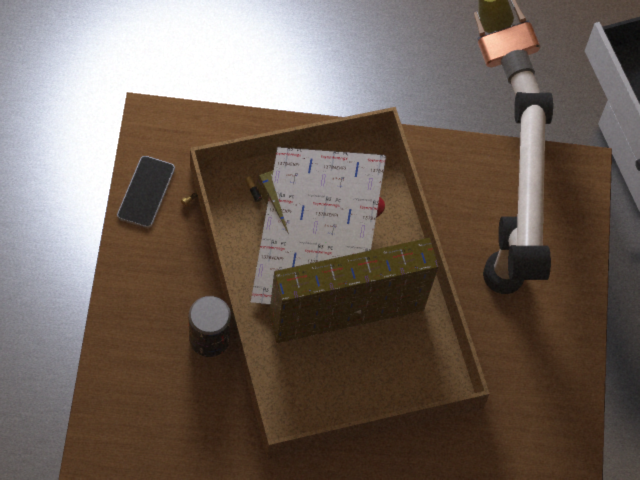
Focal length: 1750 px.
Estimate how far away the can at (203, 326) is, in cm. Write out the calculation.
True size ≈ 7.0 cm
Edges: (189, 326), (229, 326)
Apparent size = 229 - 189 = 40 px
Distance = focal length * true size / apparent size = 1750 * 7.0 / 40 = 306.2 cm
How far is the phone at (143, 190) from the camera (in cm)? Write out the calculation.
True size ≈ 6.9 cm
Edges: (129, 185), (162, 198)
Apparent size = sqrt((162 - 129)^2 + (198 - 185)^2) = 35 px
Distance = focal length * true size / apparent size = 1750 * 6.9 / 35 = 345.0 cm
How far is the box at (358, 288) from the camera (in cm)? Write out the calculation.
True size ≈ 30.2 cm
Edges: (270, 308), (436, 271)
Apparent size = sqrt((436 - 270)^2 + (308 - 271)^2) = 170 px
Distance = focal length * true size / apparent size = 1750 * 30.2 / 170 = 310.9 cm
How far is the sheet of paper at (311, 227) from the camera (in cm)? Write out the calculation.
True size ≈ 20.9 cm
Edges: (265, 219), (372, 238)
Apparent size = sqrt((372 - 265)^2 + (238 - 219)^2) = 109 px
Distance = focal length * true size / apparent size = 1750 * 20.9 / 109 = 335.6 cm
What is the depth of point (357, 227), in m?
3.16
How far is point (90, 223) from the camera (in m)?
4.08
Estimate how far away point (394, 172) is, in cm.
333.7
